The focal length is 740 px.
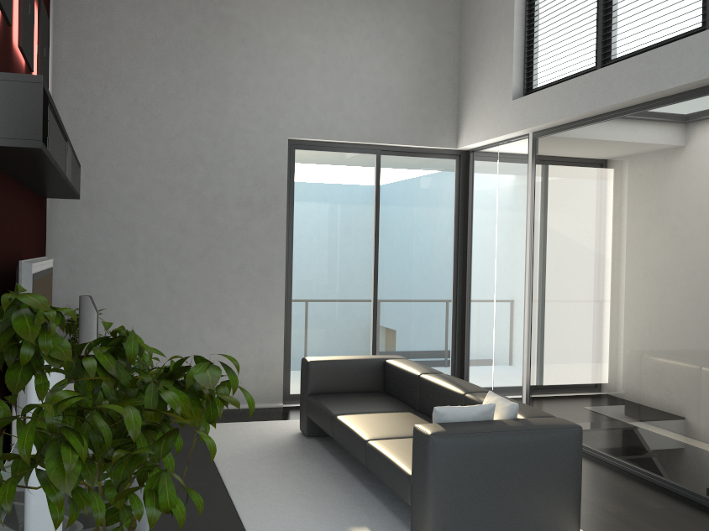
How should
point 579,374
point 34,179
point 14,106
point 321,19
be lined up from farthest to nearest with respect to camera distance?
point 321,19
point 579,374
point 34,179
point 14,106

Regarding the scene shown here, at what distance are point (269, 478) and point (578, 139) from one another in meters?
3.65

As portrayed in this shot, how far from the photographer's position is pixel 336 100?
24.8ft

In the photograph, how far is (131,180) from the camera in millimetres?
6965

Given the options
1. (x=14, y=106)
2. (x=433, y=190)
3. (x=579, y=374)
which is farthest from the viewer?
(x=433, y=190)

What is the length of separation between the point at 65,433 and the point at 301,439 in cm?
533

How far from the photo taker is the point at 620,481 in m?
5.30

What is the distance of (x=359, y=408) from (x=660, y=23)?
3.52m

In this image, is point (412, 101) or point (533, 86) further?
point (412, 101)

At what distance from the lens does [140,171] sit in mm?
6990

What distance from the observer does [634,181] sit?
18.1ft

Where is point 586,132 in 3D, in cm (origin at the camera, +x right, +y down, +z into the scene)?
(188, -108, 608)

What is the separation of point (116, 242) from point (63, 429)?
20.5 feet

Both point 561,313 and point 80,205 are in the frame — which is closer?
point 561,313

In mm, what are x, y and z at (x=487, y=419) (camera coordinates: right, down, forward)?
(740, 855, 4178)

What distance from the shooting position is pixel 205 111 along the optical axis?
716 centimetres

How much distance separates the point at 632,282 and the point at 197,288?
3.93 metres

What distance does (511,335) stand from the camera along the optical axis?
283 inches

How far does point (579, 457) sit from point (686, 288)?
1636mm

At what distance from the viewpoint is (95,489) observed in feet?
14.3

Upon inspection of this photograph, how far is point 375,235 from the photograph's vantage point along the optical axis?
7.84 metres

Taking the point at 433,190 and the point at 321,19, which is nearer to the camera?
the point at 321,19

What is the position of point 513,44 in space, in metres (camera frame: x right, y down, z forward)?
(1.47, -2.04, 6.90)
